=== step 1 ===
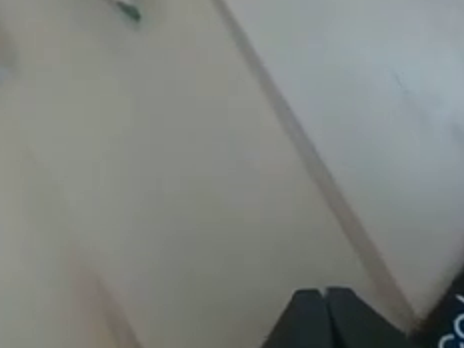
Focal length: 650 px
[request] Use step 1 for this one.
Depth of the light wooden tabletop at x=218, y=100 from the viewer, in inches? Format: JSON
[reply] {"result_in": 3.8}
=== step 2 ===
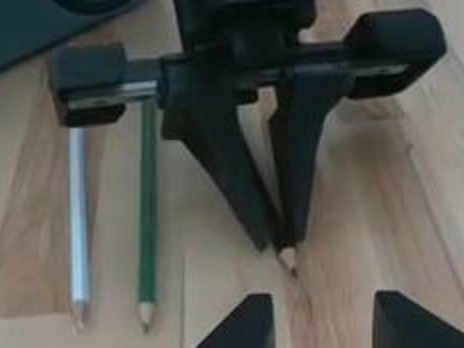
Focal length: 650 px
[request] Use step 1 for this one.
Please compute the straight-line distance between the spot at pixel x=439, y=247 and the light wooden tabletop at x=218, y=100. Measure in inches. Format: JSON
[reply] {"result_in": 1.5}
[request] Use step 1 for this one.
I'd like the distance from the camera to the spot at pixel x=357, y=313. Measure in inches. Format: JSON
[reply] {"result_in": 3.6}
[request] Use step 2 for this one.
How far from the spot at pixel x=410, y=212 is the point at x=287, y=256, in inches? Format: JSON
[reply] {"result_in": 2.7}
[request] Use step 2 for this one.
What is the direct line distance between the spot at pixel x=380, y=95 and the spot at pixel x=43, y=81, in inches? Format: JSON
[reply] {"result_in": 8.3}
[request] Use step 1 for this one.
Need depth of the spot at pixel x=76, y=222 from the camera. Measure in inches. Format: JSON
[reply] {"result_in": 3.9}
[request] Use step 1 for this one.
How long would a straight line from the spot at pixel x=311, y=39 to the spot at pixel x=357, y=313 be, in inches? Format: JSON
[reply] {"result_in": 1.6}
